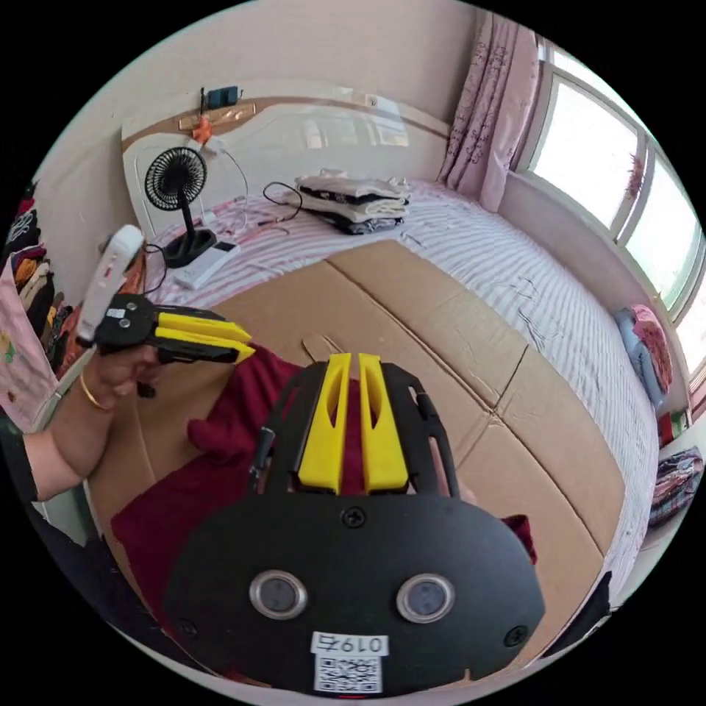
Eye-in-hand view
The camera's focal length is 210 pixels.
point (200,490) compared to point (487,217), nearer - point (200,490)
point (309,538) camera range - 4 cm
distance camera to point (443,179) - 131 cm
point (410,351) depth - 39 cm
